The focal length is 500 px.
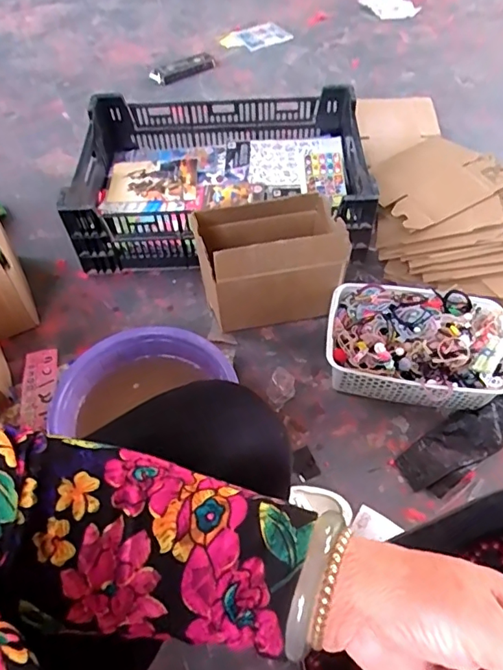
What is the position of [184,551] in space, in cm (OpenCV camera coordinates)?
(-3.5, 11.3, 26.0)

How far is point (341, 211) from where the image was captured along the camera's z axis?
92.2 centimetres

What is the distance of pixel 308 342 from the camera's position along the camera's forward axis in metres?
0.959

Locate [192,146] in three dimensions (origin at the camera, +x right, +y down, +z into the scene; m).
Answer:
(-0.143, -0.458, 1.217)

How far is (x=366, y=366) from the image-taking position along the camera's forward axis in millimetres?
822

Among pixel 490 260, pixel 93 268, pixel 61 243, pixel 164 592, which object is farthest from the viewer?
pixel 61 243

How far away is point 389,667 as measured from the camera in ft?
0.811

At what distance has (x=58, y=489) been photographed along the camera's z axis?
0.906 ft

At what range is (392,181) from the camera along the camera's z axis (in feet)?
3.772

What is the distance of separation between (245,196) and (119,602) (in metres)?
0.941

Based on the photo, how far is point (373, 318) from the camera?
826 millimetres

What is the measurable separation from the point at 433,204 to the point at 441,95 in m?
0.610

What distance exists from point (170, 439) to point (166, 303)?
0.690 m

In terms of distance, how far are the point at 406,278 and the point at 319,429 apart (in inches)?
14.84

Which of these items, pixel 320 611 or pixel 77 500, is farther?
pixel 77 500

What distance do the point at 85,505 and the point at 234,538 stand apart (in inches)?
3.32

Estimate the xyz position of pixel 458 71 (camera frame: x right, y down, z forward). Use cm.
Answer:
(62.1, -79.0, 149.9)

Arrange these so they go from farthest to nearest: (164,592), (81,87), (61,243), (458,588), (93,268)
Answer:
1. (81,87)
2. (61,243)
3. (93,268)
4. (164,592)
5. (458,588)

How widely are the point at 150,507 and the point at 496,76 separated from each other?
5.548 feet

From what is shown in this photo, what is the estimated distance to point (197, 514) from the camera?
0.270 metres

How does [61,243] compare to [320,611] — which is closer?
[320,611]

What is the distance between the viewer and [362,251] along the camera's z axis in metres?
1.031

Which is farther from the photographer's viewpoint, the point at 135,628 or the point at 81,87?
the point at 81,87
